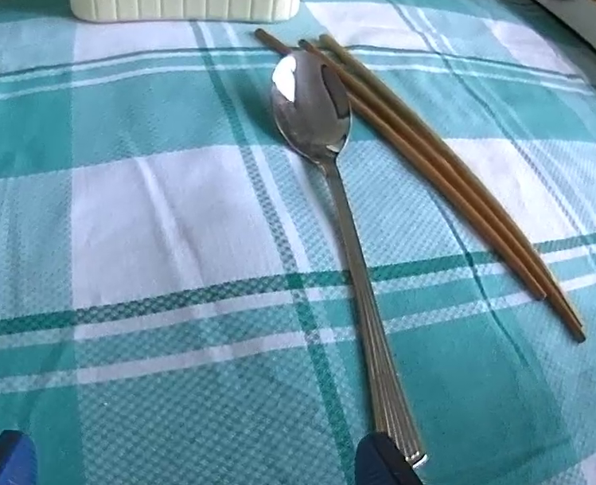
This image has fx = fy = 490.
Input: Am I right that the surface at column 398, row 314 is closer to the camera than the surface at column 537, row 131, or not?
Output: yep
Input: Am I right that the surface at column 126, row 330 is closer to the camera than the surface at column 63, row 98, or not?
Output: yep
Input: Am I right that the surface at column 159, row 436 is closer to the camera than the surface at column 360, row 378, or not?
Output: yep
Input: Is the surface at column 366, row 33 more distant from the camera than 70 cm?
Output: nope
Input: How far is the surface at column 126, row 330 to the surface at column 360, row 378 in centimeters?
Output: 8.0
